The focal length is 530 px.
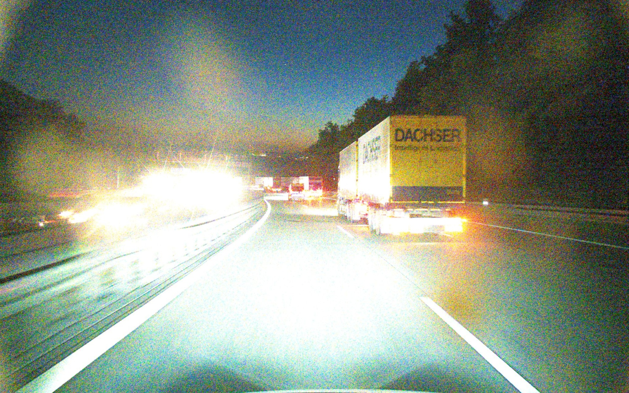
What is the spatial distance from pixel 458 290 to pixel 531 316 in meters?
1.89

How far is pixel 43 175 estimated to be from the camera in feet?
192

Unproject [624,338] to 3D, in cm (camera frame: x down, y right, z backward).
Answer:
(149, 328, -569)

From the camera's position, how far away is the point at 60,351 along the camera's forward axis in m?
5.26

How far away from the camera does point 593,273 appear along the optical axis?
1038 cm

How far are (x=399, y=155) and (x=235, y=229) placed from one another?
926 cm

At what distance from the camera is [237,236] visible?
19.2m

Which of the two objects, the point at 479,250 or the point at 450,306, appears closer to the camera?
the point at 450,306

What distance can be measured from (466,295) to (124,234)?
17.7ft

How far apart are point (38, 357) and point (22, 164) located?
204 feet

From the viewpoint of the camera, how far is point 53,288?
5.77 m

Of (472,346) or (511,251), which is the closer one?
(472,346)

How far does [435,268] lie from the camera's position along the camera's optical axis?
11.1 meters

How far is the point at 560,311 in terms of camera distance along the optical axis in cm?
700

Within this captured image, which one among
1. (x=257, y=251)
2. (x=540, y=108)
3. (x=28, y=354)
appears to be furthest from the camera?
(x=540, y=108)

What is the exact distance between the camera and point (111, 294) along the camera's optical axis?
8.07 m

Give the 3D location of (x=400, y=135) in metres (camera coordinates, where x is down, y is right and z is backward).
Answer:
(-1.70, 2.46, -16.19)

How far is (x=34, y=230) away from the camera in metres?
5.63

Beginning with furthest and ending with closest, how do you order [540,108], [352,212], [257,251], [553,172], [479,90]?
[479,90], [540,108], [553,172], [352,212], [257,251]

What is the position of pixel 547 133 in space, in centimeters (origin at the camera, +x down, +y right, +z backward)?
(-378, 1519, -3520)

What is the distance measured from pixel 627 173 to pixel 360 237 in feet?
45.4

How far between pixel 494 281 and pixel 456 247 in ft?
20.2

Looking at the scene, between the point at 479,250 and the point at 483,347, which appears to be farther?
the point at 479,250
